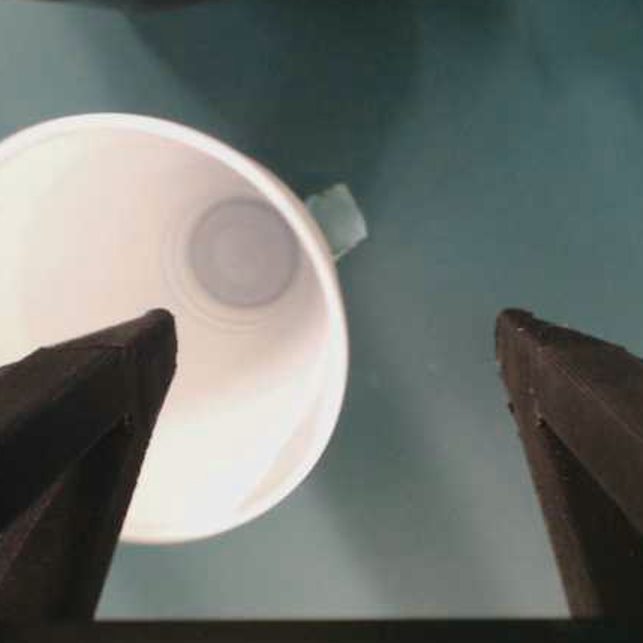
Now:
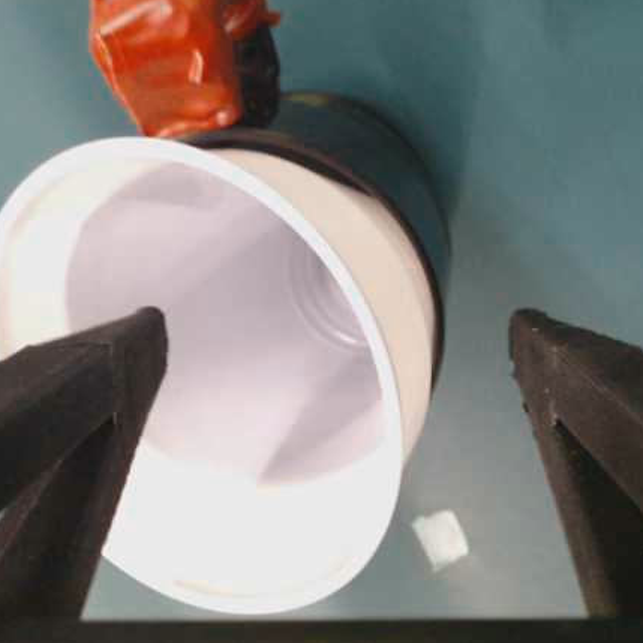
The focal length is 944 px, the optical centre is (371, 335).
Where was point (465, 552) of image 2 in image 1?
[365, 233]
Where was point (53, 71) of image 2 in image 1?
out of view
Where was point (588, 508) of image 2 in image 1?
on the gripper
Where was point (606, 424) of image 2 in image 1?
on the gripper
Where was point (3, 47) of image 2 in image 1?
out of view
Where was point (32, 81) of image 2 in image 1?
out of view
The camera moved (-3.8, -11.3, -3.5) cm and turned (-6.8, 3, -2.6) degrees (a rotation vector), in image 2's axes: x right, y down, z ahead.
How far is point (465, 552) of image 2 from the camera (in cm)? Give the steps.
Match in image 1: (365, 233)
Lens distortion: small
Corrected for the turn = (365, 233) rotated by (6.8, -3, 2.6) degrees = (322, 116)
Disparity in y = 116 − 552 = -436 px
Pixels from centre = 116 − 335 = -219 px
Depth = (focal length × move down − pixels from centre × move ahead) ÷ disparity = (944 × (-11.3) − (-219) × (-3.5)) ÷ (-436) = (-10667.2 − 766.5) ÷ (-436) = -11433.7 ÷ (-436) = 26.2 cm
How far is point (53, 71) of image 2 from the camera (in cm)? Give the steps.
Match in image 1: out of view, so can't triangulate
Depth ≈ 22.4 cm
